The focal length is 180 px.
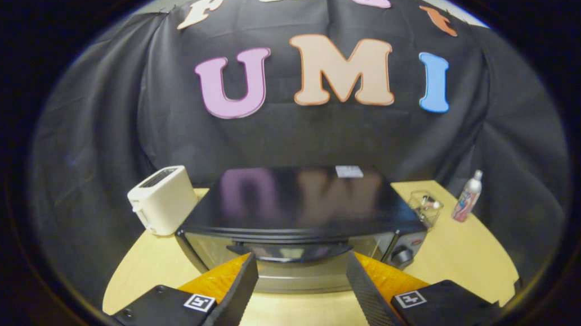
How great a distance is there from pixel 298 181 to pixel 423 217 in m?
0.364

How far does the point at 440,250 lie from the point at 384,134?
1.583 ft

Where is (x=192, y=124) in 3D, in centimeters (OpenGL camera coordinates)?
(-37.9, 18.2, -63.5)

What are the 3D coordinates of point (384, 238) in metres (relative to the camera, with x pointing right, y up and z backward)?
(0.107, -0.097, -0.174)

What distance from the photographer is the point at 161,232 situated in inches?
15.63

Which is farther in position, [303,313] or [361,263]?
[303,313]

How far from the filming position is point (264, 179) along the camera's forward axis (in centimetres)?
32.5

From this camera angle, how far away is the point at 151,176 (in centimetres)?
47.4

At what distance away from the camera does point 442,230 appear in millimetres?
354

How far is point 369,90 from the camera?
1.785 feet

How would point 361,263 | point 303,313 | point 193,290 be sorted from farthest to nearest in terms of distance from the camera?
point 303,313
point 361,263
point 193,290

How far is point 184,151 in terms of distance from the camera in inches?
26.86

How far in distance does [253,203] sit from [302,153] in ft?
1.415

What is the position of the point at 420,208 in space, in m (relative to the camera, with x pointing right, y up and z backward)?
(0.346, -0.130, -0.390)

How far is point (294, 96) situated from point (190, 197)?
50.4cm

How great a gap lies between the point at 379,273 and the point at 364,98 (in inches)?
23.98

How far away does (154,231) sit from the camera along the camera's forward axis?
392mm

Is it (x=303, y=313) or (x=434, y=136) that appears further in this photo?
(x=434, y=136)

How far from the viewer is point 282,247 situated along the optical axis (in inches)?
6.85

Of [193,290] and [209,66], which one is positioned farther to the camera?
[209,66]

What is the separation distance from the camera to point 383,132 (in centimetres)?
60.1

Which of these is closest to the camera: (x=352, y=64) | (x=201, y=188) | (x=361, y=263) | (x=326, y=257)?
(x=361, y=263)
